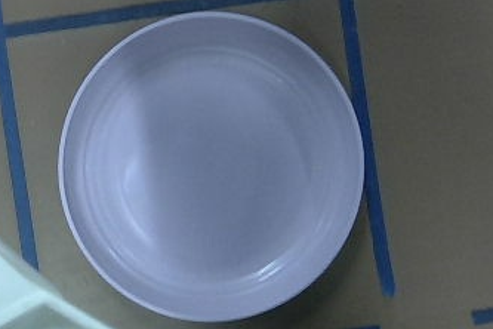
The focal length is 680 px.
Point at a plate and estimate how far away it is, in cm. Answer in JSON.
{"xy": [206, 165], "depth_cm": 46.8}
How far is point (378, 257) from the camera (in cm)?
47.4
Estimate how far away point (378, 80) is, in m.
0.473
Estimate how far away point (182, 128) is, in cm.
46.7
